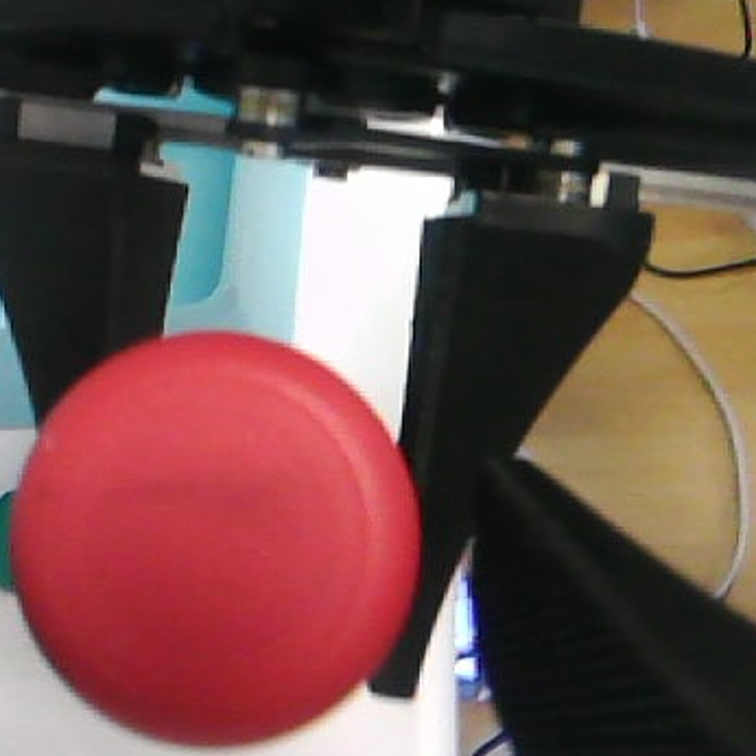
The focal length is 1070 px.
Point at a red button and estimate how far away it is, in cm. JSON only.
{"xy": [215, 534], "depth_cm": 9.5}
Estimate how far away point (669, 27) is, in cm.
148.9
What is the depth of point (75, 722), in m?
0.39
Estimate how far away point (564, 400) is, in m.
1.23
